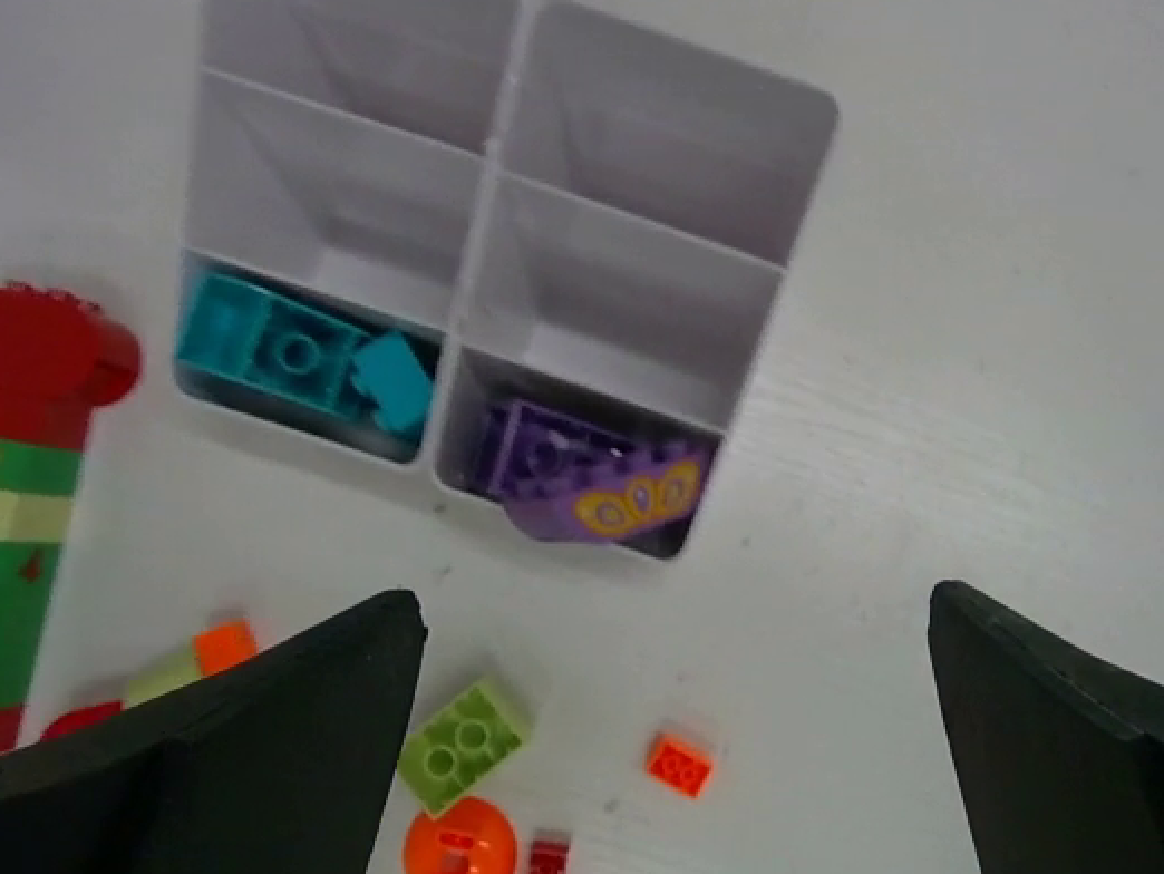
Input: To pick up the lime green brick, how wide is it across? I need it in cm. Leave out the unit.
Output: 3.1
Input: What is the length of the lime green brick at its widest or tallest, whichever is longer? I need it in cm. Leave out the unit.
Output: 5.2
